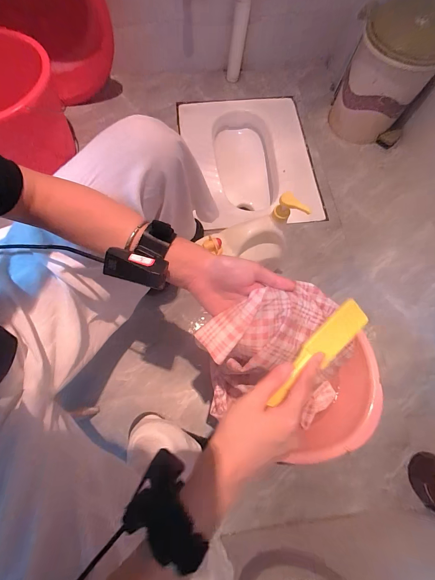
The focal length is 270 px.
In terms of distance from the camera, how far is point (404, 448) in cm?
71.9

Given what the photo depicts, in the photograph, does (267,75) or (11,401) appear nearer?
(11,401)

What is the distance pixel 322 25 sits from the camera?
34.18 inches

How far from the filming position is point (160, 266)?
29.5 cm

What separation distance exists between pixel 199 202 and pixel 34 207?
26.8cm

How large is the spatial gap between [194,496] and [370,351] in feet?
1.725

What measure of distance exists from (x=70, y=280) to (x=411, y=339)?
87.6 cm

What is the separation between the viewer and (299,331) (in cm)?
35.5

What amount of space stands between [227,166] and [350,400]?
86.8cm

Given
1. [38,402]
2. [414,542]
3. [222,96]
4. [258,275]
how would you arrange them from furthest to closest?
[222,96]
[414,542]
[38,402]
[258,275]

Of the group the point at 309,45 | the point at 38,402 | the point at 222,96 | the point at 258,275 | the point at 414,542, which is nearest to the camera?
the point at 258,275

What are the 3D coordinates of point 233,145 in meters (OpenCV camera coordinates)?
(0.059, -0.566, 1.022)

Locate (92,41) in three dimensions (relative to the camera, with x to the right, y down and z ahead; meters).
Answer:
(-0.439, -0.874, 0.864)

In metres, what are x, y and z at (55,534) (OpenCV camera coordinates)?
(-0.175, 0.259, 0.312)

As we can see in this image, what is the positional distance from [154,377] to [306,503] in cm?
44.5

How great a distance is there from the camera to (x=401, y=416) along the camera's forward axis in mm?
747

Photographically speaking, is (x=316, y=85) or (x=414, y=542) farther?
(x=316, y=85)

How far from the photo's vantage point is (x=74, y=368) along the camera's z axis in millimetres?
469

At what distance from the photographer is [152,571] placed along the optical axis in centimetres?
24.7

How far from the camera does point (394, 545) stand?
0.588m

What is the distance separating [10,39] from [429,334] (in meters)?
1.372

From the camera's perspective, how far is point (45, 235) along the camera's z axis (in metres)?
0.359

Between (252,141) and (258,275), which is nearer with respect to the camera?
(258,275)
